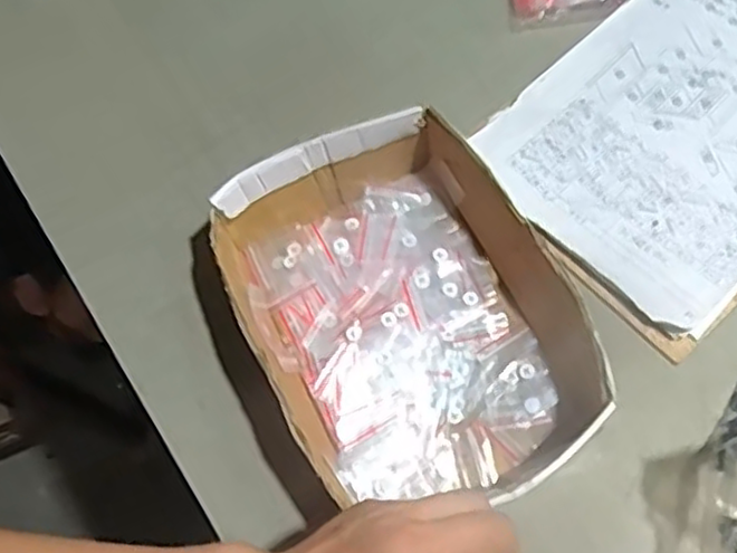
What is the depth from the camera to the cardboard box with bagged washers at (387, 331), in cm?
48.6
